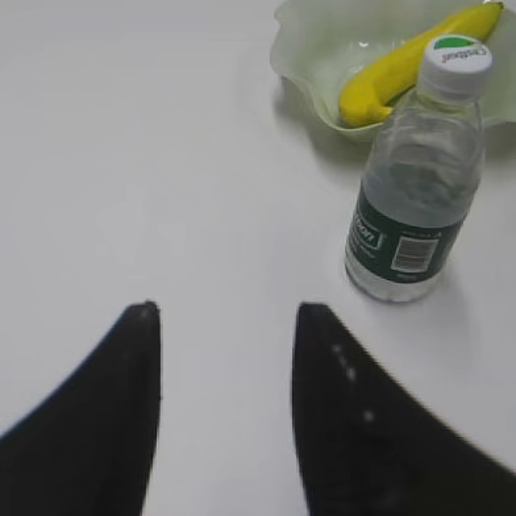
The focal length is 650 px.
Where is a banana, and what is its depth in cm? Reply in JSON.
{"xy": [366, 94], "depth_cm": 47.1}
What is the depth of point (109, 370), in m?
0.091
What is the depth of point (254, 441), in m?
0.342
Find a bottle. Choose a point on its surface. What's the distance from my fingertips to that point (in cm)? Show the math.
Where the fingertips would meet: pixel (225, 368), depth ≈ 12.0 cm
Bottle: pixel (425, 159), depth ≈ 32.5 cm
Forward = object depth - fingertip depth = 32.5 - 12.0 = 20.5 cm
Right of the fingertips ≈ 10.5 cm
Down from the fingertips ≈ -4.4 cm
Straight-line distance = sqrt(forward^2 + right^2 + down^2) = sqrt(20.5^2 + 10.5^2 + (-4.4)^2) = 23.4 cm
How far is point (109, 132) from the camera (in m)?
0.507
